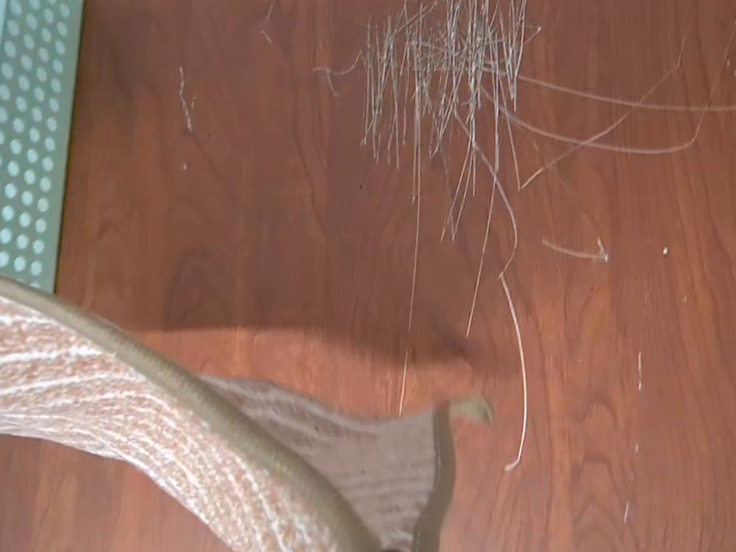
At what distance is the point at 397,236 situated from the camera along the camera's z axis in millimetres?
375

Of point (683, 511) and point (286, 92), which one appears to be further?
point (286, 92)

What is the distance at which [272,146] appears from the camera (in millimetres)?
405

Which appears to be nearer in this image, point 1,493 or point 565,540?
point 565,540

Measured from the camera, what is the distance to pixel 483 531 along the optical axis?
13.04 inches

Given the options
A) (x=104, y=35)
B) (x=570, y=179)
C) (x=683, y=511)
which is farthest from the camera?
(x=104, y=35)

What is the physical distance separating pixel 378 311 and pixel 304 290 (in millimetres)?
55

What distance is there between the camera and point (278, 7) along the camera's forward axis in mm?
425

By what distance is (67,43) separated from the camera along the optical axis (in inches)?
17.40

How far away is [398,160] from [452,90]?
0.061m

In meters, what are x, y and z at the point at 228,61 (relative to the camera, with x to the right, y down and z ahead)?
(-0.109, -0.157, 0.426)

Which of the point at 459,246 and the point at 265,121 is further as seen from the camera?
the point at 265,121

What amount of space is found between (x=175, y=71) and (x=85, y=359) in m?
0.349

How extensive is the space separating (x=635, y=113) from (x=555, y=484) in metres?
0.234

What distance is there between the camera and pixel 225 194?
0.406 meters

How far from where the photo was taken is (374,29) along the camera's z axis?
406 millimetres

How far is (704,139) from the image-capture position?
0.347 metres

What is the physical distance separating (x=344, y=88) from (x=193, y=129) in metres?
0.122

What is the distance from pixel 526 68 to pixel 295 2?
0.609 feet

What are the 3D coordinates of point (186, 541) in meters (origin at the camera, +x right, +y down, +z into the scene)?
(-0.124, 0.169, 0.367)

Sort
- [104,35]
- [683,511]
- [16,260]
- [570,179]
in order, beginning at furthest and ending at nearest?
[104,35] → [16,260] → [570,179] → [683,511]

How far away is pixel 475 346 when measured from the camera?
0.352 meters

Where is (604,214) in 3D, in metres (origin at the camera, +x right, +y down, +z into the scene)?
(0.157, -0.038, 0.350)
